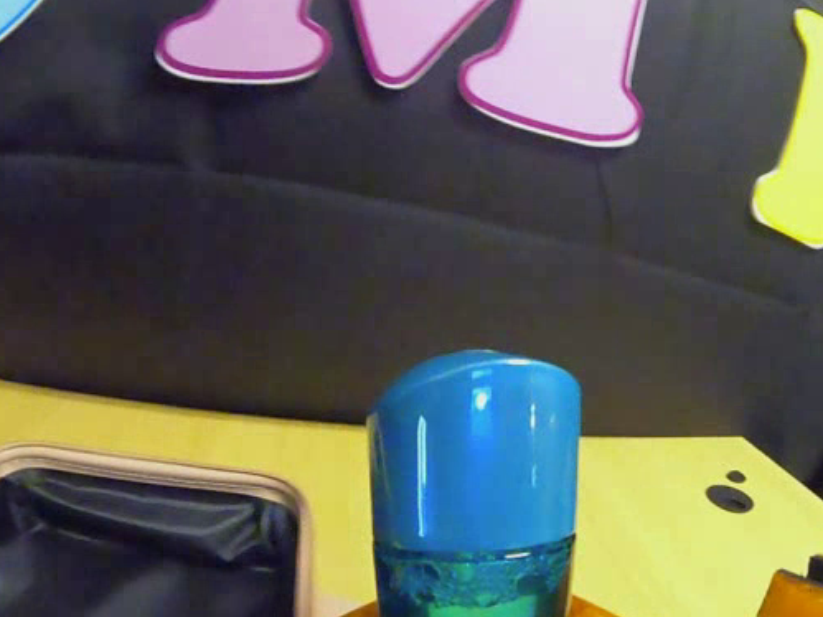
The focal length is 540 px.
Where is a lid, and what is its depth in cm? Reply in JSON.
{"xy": [475, 419], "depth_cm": 9.1}
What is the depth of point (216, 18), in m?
0.246
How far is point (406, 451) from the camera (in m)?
0.092
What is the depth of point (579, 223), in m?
0.417
